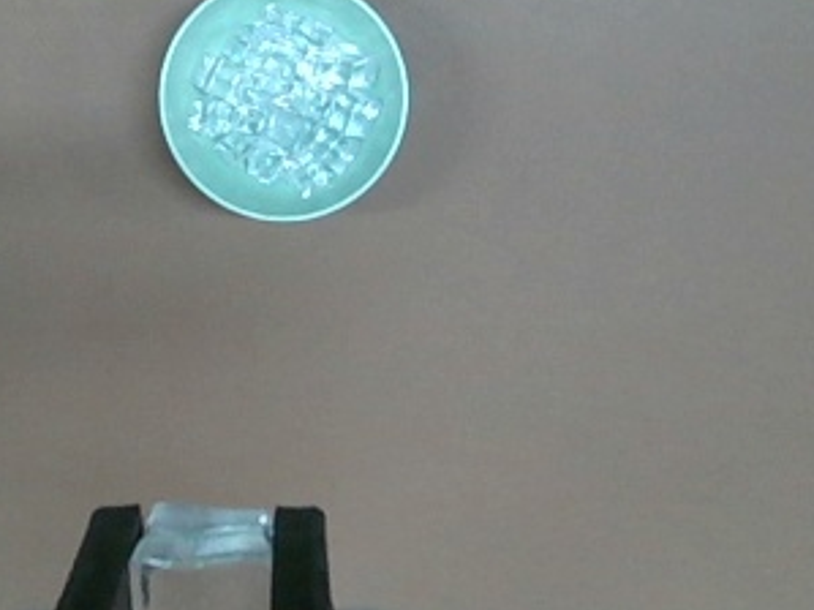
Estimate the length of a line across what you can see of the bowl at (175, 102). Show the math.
Real span ~ 13.7 cm
Edges: (159, 98), (409, 98)
Span in pixels = 409 - 159 = 250 px
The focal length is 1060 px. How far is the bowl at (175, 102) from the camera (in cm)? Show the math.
Depth = focal length * real span / span in pixels = 1060 * 13.7 / 250 = 58.1 cm
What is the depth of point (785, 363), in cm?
64.3
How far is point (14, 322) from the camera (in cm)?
65.0
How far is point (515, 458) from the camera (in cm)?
65.8
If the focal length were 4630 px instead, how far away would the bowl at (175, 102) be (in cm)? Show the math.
Depth = focal length * real span / span in pixels = 4630 * 13.7 / 250 = 253.7 cm
